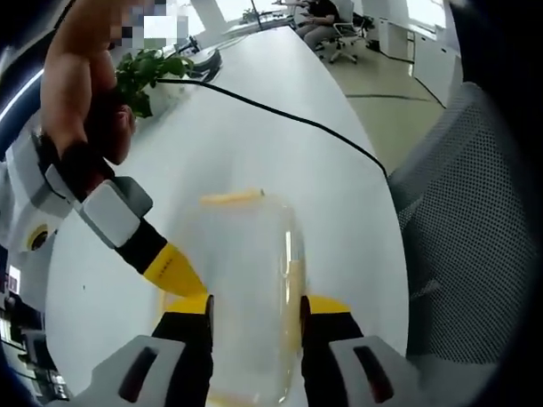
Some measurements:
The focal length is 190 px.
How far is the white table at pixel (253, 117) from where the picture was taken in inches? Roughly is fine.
13 inches.
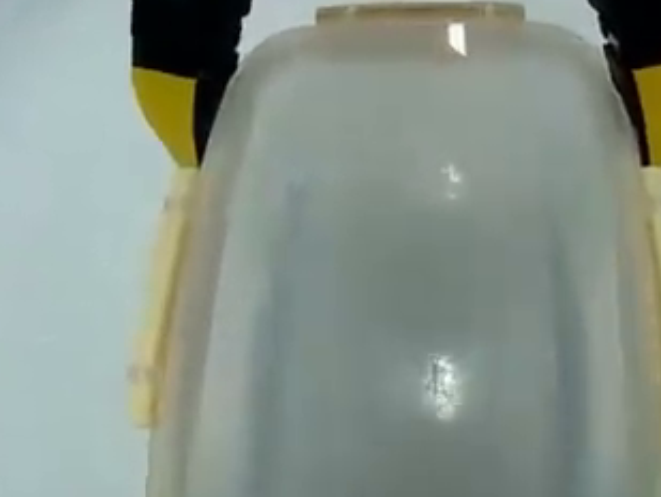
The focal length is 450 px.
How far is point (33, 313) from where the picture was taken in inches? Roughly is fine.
8 inches.
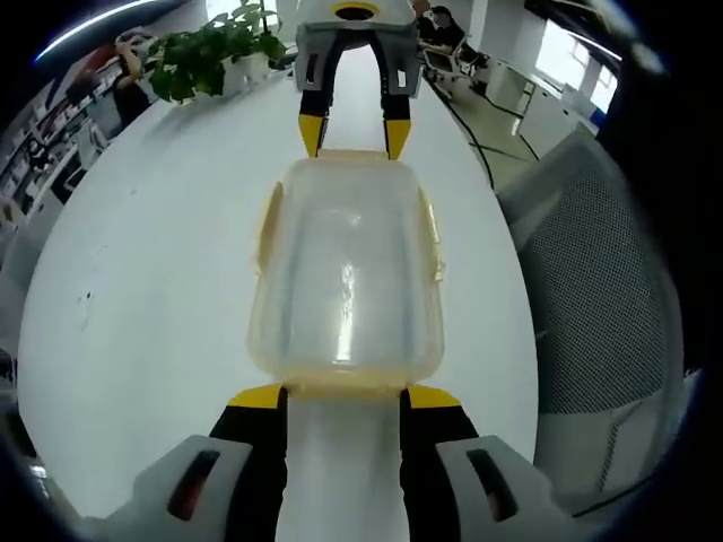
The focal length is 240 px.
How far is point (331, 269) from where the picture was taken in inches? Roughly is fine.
8 inches.
